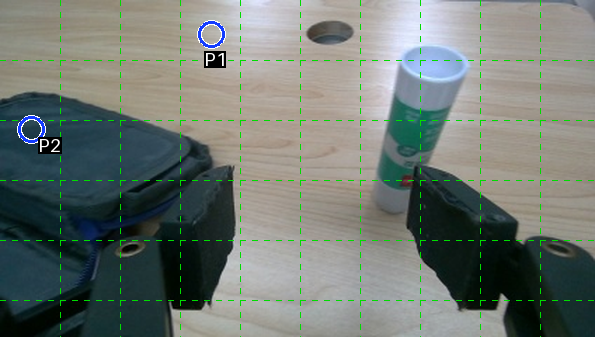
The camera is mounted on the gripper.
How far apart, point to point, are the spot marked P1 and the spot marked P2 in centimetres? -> Approximately 19.8 centimetres
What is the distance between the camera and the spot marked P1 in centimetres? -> Approximately 34.0 centimetres
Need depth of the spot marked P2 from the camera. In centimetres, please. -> Approximately 21.5 centimetres
